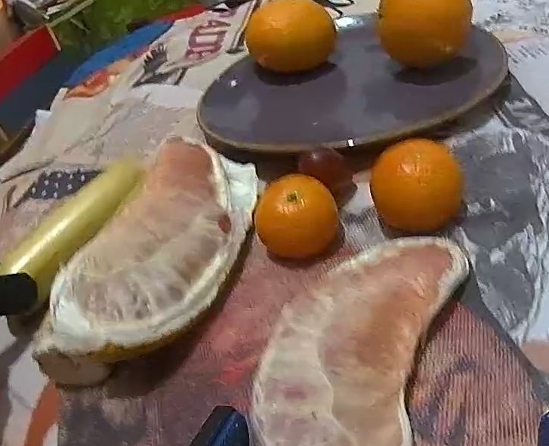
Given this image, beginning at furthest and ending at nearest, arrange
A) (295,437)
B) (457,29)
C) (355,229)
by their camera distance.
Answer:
1. (457,29)
2. (355,229)
3. (295,437)

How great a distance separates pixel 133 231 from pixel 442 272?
0.377ft

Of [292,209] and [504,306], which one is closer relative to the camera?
[504,306]

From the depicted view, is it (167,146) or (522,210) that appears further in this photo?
(167,146)

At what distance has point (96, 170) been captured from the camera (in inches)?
12.17

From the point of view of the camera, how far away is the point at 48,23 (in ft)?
5.02

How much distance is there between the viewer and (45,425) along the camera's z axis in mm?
164

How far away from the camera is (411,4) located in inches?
9.77

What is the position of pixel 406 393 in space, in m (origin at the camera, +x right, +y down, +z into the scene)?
(0.037, 0.049, 0.125)

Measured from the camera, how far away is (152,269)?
0.17m

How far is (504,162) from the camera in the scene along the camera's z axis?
0.626ft

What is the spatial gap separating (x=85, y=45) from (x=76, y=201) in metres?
1.60

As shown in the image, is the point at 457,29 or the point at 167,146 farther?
the point at 457,29

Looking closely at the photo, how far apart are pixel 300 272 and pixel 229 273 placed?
0.03 metres

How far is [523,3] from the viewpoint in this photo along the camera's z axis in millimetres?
378

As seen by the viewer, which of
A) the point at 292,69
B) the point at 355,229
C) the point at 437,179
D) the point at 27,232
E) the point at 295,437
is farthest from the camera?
the point at 292,69

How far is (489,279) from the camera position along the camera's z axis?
0.487 feet

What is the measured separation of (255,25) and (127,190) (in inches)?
6.07

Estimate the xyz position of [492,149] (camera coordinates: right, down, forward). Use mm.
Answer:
(99, -37, 200)

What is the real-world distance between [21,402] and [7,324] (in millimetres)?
60

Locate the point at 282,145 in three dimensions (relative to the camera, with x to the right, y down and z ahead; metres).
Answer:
(0.003, -0.038, 0.228)

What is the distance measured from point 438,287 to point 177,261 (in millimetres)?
96

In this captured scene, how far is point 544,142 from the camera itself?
0.19m
